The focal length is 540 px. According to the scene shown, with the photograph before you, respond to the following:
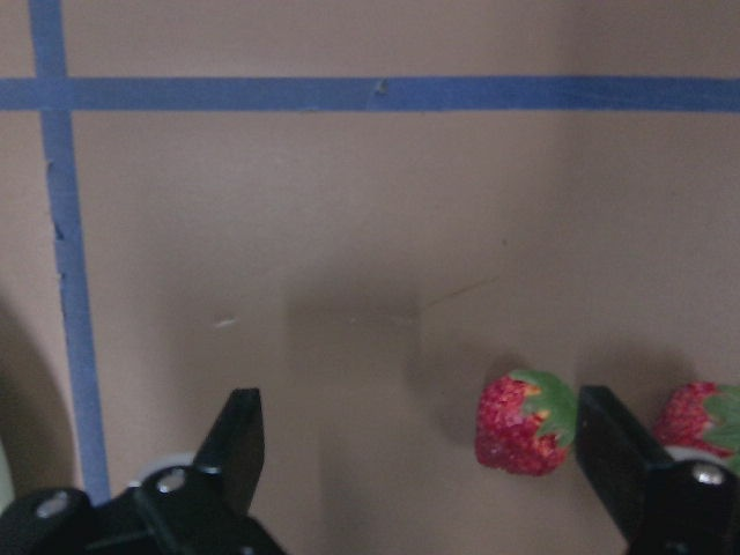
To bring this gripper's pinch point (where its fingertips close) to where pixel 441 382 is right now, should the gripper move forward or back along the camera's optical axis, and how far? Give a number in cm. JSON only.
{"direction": "forward", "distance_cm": 2.4}

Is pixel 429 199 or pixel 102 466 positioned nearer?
pixel 429 199

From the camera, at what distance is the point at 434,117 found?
163 millimetres

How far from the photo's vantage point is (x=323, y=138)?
0.541 ft

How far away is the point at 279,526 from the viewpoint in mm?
198

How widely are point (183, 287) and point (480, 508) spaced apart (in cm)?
13.0

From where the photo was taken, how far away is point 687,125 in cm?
16.1

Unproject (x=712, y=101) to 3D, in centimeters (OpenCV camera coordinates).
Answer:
(9.9, -5.2, 15.9)

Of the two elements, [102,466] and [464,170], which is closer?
[464,170]

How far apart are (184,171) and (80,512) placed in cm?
10.4

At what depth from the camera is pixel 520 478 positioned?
19.1cm

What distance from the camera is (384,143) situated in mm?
165

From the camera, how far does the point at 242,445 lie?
12.7 cm

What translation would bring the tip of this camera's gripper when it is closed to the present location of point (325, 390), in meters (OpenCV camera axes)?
(-0.030, 0.001, 0.026)

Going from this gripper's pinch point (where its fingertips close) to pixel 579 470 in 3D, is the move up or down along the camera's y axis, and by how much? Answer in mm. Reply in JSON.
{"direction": "down", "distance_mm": 30}

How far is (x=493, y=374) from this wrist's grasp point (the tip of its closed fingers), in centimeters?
3.6

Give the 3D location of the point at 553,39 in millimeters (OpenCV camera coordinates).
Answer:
(51, -68, 157)

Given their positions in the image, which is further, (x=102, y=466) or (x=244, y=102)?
(x=102, y=466)

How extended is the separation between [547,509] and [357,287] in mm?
107

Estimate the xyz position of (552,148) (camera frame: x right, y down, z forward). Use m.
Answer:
(0.052, -0.038, 0.164)

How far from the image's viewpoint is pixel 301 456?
19.1 cm

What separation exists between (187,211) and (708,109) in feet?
0.529

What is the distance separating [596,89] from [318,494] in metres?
0.163

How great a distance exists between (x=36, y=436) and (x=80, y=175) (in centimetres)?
9.5

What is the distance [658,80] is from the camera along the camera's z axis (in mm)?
158
